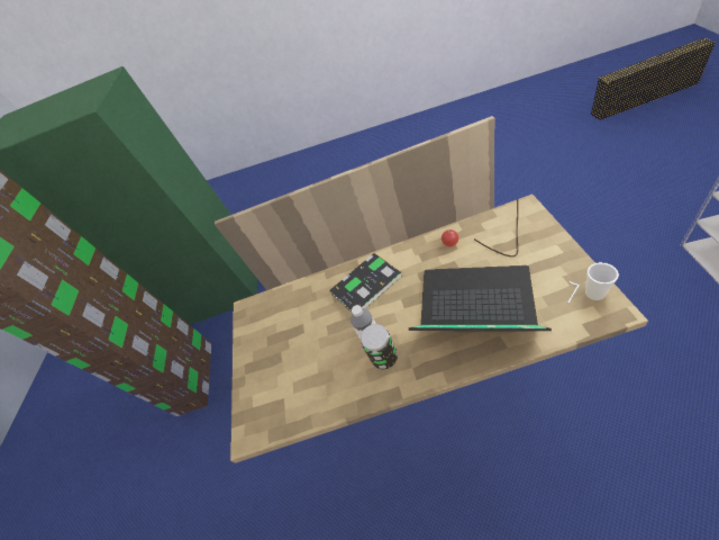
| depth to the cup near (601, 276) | 104 cm |
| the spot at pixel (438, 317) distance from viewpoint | 114 cm |
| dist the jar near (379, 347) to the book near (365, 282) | 34 cm |
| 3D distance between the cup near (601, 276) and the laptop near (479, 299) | 34 cm |
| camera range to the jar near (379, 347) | 100 cm |
